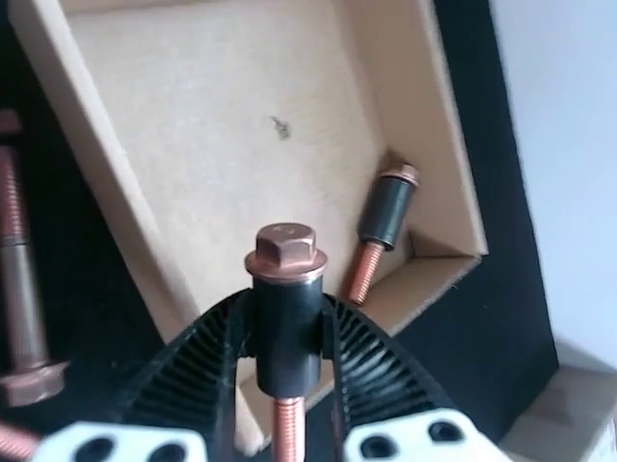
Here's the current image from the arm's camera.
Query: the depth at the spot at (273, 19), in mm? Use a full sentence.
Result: The distance from the camera to the spot at (273, 19) is 210 mm.
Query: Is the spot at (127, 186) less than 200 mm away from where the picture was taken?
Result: Yes.
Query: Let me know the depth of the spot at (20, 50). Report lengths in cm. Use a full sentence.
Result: Relative to the camera, the spot at (20, 50) sits at a depth of 14.6 cm.
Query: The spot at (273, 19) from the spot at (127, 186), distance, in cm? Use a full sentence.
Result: The actual distance between the spot at (273, 19) and the spot at (127, 186) is close to 12.6 cm.
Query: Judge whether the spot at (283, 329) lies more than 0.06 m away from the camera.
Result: Yes.
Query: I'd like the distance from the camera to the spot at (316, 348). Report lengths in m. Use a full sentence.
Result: From the viewpoint of this photo, the spot at (316, 348) is 0.119 m away.
